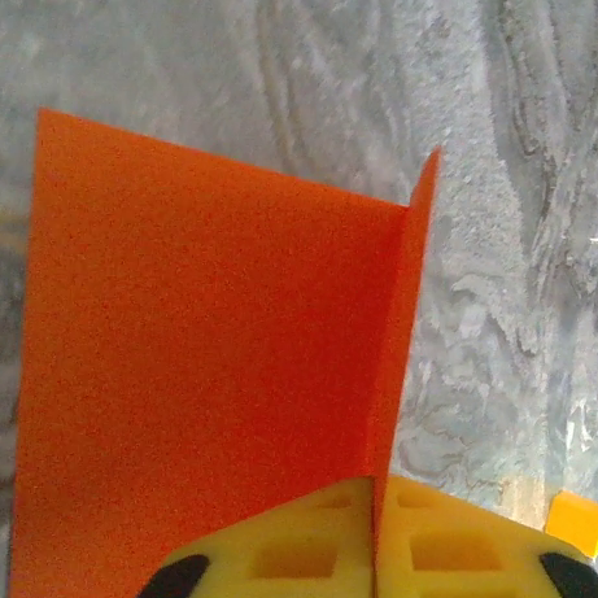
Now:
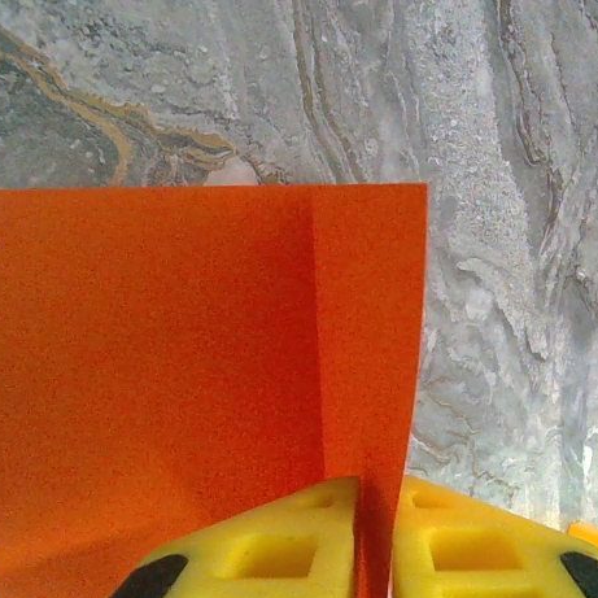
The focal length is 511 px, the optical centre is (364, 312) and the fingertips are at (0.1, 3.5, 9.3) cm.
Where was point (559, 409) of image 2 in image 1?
[546, 396]
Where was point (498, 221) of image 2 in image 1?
[493, 227]
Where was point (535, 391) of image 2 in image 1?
[525, 387]
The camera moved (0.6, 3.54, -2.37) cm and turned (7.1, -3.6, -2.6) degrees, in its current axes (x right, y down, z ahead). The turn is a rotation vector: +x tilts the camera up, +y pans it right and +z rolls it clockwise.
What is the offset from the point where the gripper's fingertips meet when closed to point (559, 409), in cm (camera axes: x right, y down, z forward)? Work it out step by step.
Same point in image 1: (546, 396)
Lens distortion: small
Without the rotation = (546, 396) rotated by (-7.1, 3.6, 2.6) degrees = (584, 475)
Parallax in y = 475 − 409 = 66 px
Pixels from centre = 475 − 312 = 163 px
Depth = (focal length × move down − pixels from centre × move ahead) ÷ parallax = (511 × 3.54 − 163 × (-2.37)) ÷ 66 = (1808.94 − (-386.31)) ÷ 66 = 2195.25 ÷ 66 = 33.3 cm
Right of the camera = (x − centre x) × depth ÷ focal length = (559 − 364) × 33.3 ÷ 511 = 12.7 cm
Down from the camera = (y − centre y) × depth ÷ focal length = (409 − 312) × 33.3 ÷ 511 = 6.3 cm
From the fingertips = (right, down, depth) − fingertips = (12.7, 6.3, 33.3) − (0.1, 3.5, 9.3) = (12.6, 2.8, 24.0) cm
Between the fingers? no
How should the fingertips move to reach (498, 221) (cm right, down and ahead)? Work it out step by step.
Same point in image 1: (493, 227)
Lens distortion: small
Without the rotation = (493, 227) rotated by (-7.1, 3.6, 2.6) degrees = (528, 297)
Parallax in y = 297 − 221 = 76 px
Pixels from centre = 297 − 312 = -15 px
Depth = (focal length × move down − pixels from centre × move ahead) ÷ parallax = (511 × 3.54 − (-15) × (-2.37)) ÷ 76 = (1808.94 − 35.55) ÷ 76 = 1773.39 ÷ 76 = 23.3 cm
Right of the camera = (x − centre x) × depth ÷ focal length = (498 − 364) × 23.3 ÷ 511 = 6.1 cm
Down from the camera = (y − centre y) × depth ÷ focal length = (221 − 312) × 23.3 ÷ 511 = -4.1 cm
From the fingertips = (right, down, depth) − fingertips = (6.1, -4.1, 23.3) − (0.1, 3.5, 9.3) = (6.0, -7.6, 14.0) cm
Between the fingers? no
